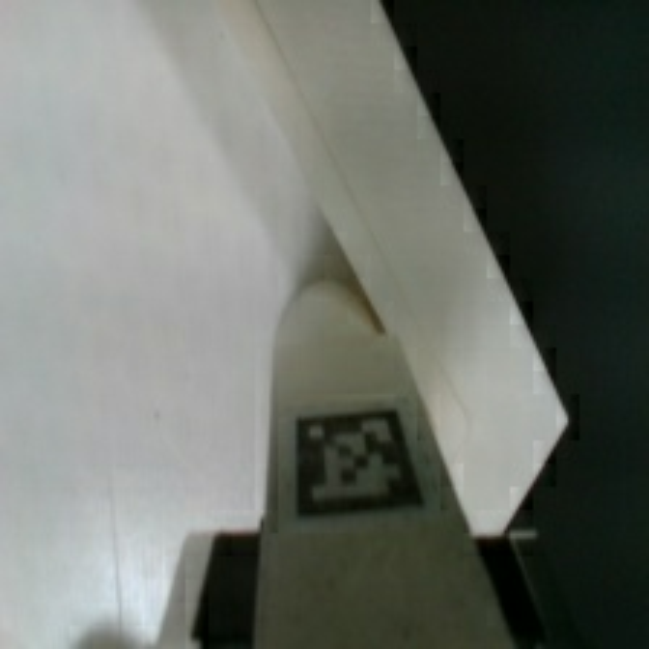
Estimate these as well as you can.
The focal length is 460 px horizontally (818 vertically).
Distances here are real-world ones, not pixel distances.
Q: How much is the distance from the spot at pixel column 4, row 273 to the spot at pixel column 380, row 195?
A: 10.4 cm
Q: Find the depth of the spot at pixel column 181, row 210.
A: 12.9 cm
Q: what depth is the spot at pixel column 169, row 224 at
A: 12.9 cm
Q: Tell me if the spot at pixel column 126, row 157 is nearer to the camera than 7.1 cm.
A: no
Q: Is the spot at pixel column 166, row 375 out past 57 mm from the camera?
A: yes
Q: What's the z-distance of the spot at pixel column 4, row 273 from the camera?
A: 12.6 cm
